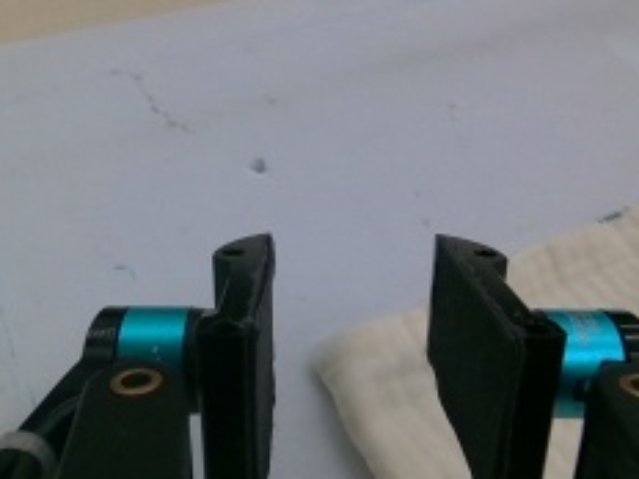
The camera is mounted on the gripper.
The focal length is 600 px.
Say the depth of the cloth at (400, 353). Use m.
Close to 0.168 m.

Is the spot at pixel (257, 1) further back in the scene than the spot at pixel (15, 235)? Yes or no?
yes

What distance is the spot at pixel (326, 425) from the camera at in m?
0.152 m, roughly.

Out of the spot at pixel (276, 367) and the spot at pixel (447, 191), which one is the farther away?
It would be the spot at pixel (447, 191).

Calculate the distance from the cloth at (400, 353) to the spot at pixel (447, 191). Use m.
roughly 0.067 m

